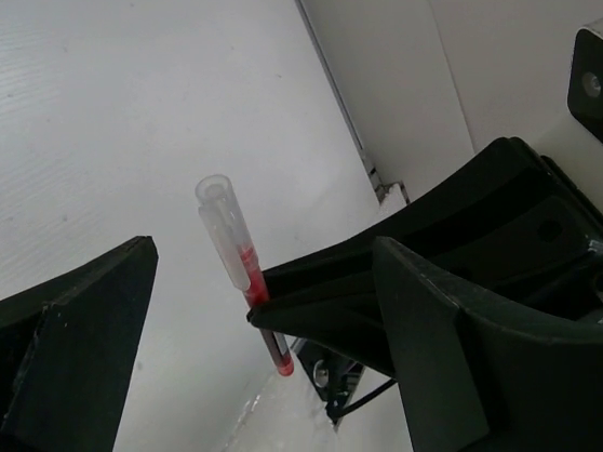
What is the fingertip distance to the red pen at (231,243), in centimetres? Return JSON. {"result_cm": 1.4}
